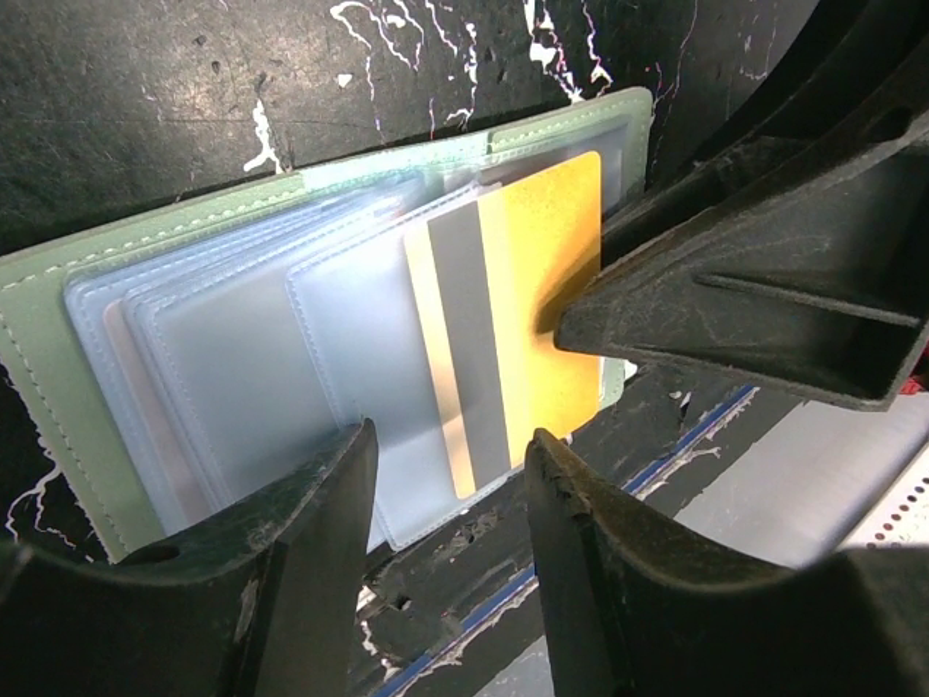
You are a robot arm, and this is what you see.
Camera view: the sage-green card holder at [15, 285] left or right of the gripper?
=> Left!
